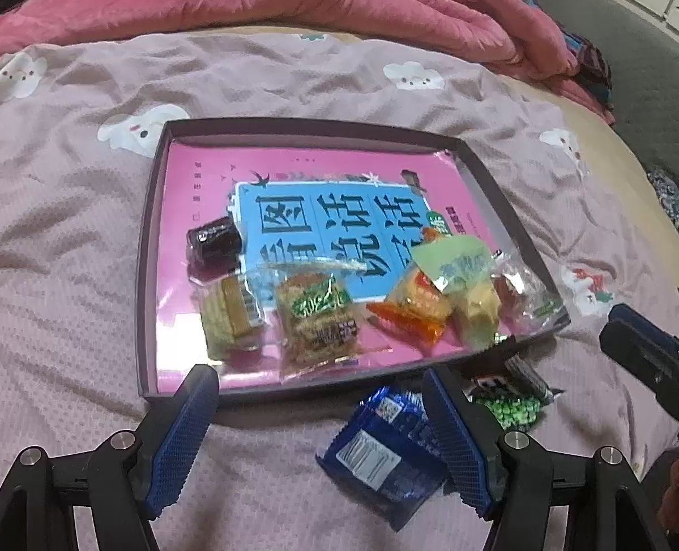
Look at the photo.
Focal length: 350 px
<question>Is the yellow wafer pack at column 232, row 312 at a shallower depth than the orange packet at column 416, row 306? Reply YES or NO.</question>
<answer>YES</answer>
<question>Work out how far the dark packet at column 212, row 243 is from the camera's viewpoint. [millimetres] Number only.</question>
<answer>202</answer>
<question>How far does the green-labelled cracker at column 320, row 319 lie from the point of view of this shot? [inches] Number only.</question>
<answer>7.4</answer>
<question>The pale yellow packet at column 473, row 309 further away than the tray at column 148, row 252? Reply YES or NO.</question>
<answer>YES</answer>
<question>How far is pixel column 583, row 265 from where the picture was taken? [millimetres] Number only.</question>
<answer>347</answer>
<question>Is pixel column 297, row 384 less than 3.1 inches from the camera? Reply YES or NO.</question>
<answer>NO</answer>
